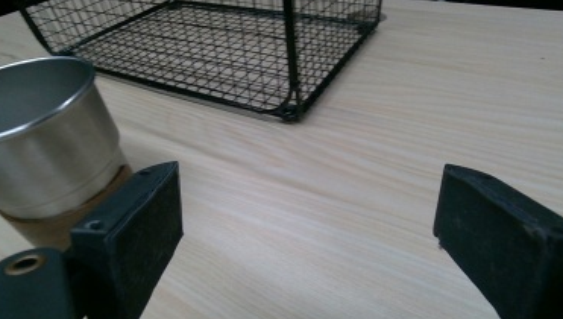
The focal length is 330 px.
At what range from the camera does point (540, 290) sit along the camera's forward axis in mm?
64

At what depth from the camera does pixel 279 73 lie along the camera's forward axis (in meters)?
0.313

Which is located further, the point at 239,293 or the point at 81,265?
the point at 239,293

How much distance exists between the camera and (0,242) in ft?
0.624

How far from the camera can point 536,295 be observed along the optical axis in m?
0.065

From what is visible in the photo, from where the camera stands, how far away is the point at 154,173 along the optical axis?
0.085 m

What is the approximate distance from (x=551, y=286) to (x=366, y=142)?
175 mm

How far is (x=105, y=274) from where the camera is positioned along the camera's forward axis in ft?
0.201

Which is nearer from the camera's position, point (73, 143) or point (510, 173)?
point (73, 143)

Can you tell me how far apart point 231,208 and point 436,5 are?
39.4 cm

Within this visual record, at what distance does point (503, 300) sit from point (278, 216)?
0.129 meters

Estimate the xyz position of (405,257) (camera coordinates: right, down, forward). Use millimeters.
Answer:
(63, 49, 167)

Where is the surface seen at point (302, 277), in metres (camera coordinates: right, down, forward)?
(0.010, 0.058, 0.163)

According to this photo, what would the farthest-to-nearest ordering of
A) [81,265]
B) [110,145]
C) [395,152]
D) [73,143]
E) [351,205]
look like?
[395,152] > [351,205] > [110,145] > [73,143] > [81,265]

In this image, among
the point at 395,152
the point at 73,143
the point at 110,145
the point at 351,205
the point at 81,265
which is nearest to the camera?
the point at 81,265

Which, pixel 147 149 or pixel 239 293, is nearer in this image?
pixel 239 293

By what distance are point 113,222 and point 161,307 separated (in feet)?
0.368

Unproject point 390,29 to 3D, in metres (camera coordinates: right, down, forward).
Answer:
(0.124, -0.148, 0.374)

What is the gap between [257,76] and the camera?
0.311 m

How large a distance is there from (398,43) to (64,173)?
0.324 m

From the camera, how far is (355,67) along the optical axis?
1.032 ft

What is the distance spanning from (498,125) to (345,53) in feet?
0.474

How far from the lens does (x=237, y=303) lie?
0.511ft
